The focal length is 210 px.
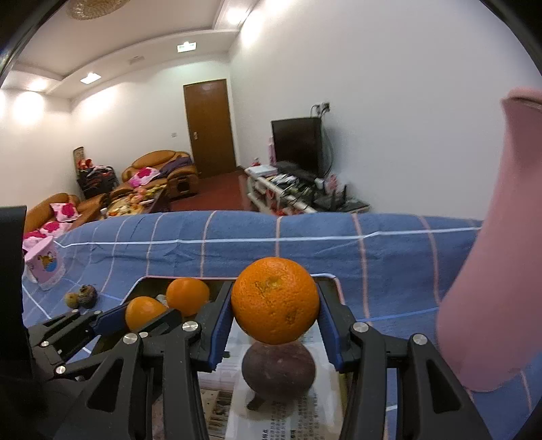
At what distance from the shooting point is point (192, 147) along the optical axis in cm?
371.2

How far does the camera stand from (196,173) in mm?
3035

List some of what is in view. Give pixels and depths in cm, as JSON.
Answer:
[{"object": "purple fruit", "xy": [278, 369], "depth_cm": 10.3}]

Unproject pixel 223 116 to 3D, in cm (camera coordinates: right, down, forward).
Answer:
(-101.1, -237.1, 368.9)

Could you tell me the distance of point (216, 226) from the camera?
0.25 m

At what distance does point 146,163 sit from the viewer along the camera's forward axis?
311.1cm

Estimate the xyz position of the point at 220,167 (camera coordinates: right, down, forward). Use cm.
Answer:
(-110.7, -138.4, 410.6)

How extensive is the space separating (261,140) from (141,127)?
2.56m

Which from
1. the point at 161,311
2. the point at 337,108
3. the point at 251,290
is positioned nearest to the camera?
the point at 251,290

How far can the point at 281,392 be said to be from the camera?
0.325ft

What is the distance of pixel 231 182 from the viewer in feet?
11.92

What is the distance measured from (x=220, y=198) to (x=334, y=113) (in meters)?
2.10

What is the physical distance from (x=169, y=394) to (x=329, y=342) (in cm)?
6.4

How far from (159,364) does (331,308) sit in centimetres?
7.8

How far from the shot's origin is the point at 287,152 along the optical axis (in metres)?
1.76

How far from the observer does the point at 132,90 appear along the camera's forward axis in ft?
8.77

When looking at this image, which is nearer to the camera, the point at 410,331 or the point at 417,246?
the point at 410,331

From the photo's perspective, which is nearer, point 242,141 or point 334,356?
point 334,356
